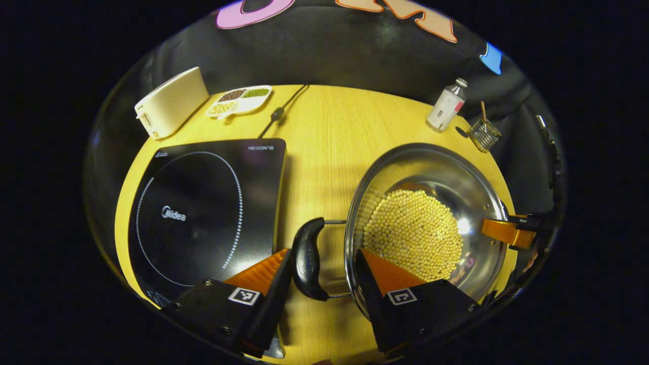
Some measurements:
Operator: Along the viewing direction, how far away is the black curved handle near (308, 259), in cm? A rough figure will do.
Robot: 10 cm
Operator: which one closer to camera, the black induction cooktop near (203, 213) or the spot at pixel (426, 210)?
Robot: the black induction cooktop near (203, 213)
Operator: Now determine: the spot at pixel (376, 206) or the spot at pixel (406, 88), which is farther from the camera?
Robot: the spot at pixel (406, 88)
